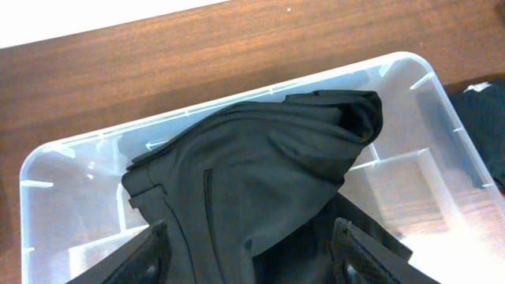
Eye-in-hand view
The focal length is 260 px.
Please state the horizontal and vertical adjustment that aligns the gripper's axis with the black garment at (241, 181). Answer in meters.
Left 0.012 m and down 0.076 m
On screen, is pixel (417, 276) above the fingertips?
No
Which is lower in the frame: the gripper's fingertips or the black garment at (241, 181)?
The gripper's fingertips
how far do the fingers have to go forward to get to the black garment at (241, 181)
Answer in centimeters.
14.4 cm
